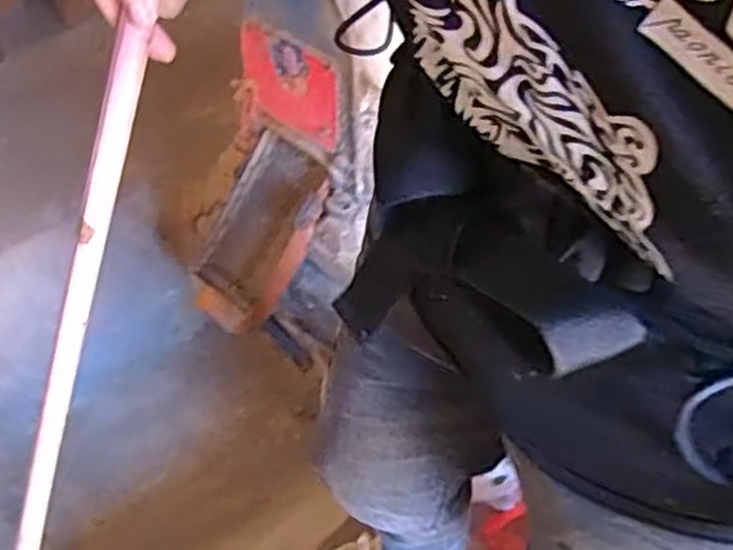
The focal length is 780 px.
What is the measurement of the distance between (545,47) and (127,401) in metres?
1.62

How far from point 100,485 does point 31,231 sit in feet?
2.00

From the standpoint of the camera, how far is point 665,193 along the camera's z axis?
229mm

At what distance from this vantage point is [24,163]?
76.10 inches

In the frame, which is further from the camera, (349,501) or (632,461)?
(349,501)

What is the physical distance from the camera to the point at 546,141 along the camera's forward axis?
0.25 m

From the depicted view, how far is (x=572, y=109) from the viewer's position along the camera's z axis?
0.23 meters

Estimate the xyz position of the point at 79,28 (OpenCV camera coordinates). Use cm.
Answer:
(-91.3, -78.1, 228.0)

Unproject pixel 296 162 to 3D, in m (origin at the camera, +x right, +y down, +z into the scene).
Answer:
(-0.146, -0.223, 1.521)

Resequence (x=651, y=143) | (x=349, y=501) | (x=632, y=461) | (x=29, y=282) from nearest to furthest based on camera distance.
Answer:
(x=651, y=143) → (x=632, y=461) → (x=349, y=501) → (x=29, y=282)

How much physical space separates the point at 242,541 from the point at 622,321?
1.38 metres

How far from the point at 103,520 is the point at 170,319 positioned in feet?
1.56

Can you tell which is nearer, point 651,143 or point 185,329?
point 651,143

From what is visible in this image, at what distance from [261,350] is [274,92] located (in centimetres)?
69.1

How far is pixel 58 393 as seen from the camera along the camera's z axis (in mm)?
612

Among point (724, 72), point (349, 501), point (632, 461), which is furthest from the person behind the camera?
point (349, 501)

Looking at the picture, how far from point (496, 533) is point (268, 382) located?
2.598ft

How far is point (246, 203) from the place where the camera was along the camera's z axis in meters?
1.52

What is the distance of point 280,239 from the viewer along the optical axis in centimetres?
149.6

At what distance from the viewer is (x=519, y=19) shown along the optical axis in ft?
0.75

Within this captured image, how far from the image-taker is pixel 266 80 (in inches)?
53.66

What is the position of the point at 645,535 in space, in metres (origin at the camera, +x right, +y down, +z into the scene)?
(0.139, 0.133, 0.460)
